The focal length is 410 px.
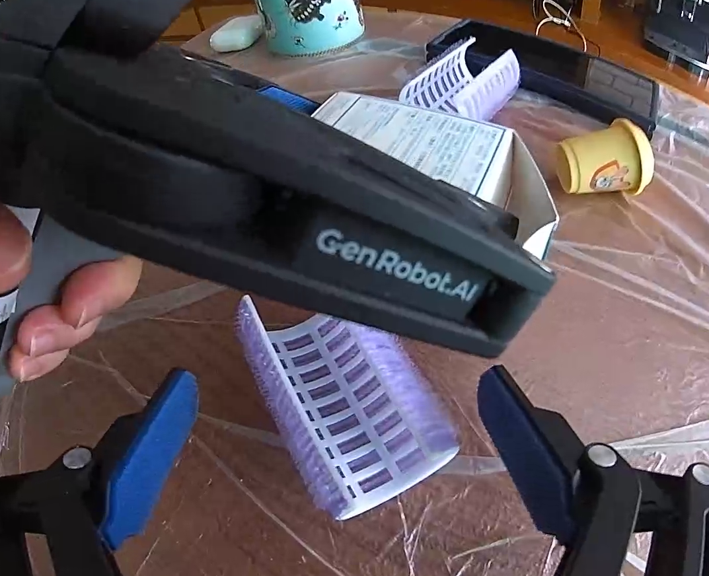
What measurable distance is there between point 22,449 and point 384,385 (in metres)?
0.172

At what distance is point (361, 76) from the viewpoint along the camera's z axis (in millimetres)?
238

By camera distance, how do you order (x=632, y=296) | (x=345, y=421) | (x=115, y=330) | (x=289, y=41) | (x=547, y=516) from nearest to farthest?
(x=547, y=516) → (x=345, y=421) → (x=632, y=296) → (x=115, y=330) → (x=289, y=41)

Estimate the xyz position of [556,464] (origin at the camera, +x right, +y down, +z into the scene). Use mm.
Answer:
(42, 37, 71)

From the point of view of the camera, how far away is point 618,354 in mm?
124

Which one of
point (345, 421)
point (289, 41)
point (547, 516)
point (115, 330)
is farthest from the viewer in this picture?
point (289, 41)

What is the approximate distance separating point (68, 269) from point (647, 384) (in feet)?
0.612

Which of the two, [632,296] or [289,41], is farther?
[289,41]

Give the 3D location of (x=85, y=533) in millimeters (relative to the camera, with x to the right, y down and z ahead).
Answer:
(-45, 43, 49)

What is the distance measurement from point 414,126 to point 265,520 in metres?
0.144

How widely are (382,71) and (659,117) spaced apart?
0.189m

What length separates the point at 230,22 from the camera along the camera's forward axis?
0.994 feet

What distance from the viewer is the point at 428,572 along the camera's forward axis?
99 mm

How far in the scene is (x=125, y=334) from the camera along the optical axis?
0.157 meters

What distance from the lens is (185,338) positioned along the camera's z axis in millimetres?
153

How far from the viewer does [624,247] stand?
147 millimetres

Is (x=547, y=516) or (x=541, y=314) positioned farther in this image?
(x=541, y=314)

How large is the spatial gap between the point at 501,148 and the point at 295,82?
0.175m

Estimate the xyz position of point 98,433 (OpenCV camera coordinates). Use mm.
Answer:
(-103, 61, 133)

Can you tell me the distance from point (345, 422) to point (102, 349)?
12.4 cm

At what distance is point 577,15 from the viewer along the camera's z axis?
2.812ft

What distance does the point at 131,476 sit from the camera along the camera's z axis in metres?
0.070

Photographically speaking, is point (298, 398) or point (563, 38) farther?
point (563, 38)
